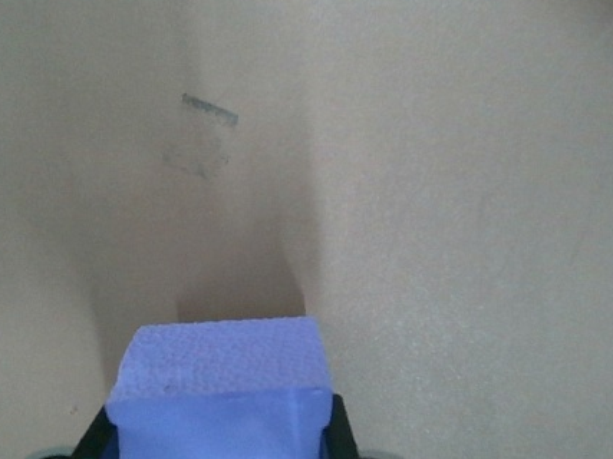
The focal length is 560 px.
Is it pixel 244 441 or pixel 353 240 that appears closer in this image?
pixel 244 441

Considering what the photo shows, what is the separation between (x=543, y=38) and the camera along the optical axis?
188mm

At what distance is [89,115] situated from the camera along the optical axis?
182 millimetres

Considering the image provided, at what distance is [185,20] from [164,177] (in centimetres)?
5.2

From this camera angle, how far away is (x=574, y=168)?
19.6cm

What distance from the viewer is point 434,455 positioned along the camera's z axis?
0.209 metres

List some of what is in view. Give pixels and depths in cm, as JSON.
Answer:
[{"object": "purple cube", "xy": [216, 439], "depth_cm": 13.3}]

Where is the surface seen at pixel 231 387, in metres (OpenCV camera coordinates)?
(-0.018, 0.039, 0.135)

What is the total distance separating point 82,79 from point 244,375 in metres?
0.113

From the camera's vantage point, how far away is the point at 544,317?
0.203 m

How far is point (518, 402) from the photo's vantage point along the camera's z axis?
208 millimetres

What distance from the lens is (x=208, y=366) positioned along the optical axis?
144 mm

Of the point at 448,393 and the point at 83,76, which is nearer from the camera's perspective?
the point at 83,76

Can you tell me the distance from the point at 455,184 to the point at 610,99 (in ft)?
0.188

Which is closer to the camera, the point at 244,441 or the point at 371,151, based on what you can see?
the point at 244,441

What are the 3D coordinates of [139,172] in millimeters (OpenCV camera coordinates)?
(-57, -19, 186)

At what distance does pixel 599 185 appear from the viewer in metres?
0.197

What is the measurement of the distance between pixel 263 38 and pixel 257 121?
0.088 ft
